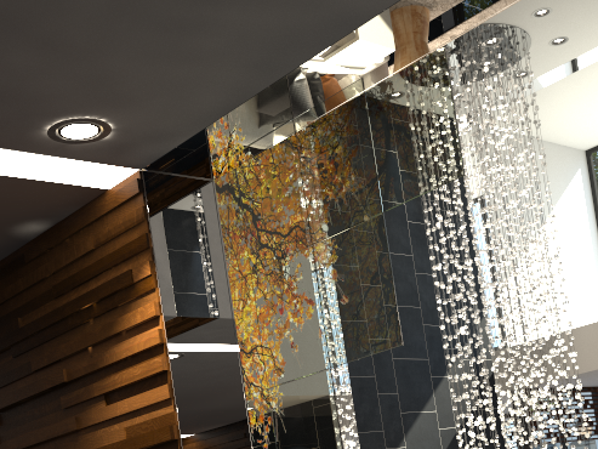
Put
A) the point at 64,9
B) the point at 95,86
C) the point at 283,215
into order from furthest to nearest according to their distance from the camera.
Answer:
1. the point at 283,215
2. the point at 95,86
3. the point at 64,9

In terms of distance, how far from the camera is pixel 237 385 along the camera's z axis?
370 centimetres

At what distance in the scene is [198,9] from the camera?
9.16 ft

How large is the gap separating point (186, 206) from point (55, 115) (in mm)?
695

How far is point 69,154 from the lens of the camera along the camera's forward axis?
3.53 metres

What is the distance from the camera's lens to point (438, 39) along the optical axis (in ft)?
10.3

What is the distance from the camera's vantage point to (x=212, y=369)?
12.0 ft

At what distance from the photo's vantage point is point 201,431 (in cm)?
354

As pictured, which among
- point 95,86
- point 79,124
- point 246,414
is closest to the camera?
point 95,86

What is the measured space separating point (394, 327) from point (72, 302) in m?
1.34

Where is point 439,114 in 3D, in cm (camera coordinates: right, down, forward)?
(56, -42, 439)

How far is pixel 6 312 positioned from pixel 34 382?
0.40 m

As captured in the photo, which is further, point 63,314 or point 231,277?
point 231,277

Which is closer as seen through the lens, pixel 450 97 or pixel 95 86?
pixel 95 86

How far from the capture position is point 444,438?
1087 centimetres

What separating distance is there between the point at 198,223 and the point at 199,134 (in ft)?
1.35

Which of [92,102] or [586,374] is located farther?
[586,374]

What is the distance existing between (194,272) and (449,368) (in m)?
6.77

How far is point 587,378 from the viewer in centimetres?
1178

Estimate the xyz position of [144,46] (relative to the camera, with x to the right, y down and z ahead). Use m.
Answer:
(-0.40, -0.44, 2.93)

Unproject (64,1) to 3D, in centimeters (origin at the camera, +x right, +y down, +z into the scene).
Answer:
(-54, -49, 267)

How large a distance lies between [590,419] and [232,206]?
872 centimetres

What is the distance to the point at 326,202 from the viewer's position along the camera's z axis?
15.9 ft
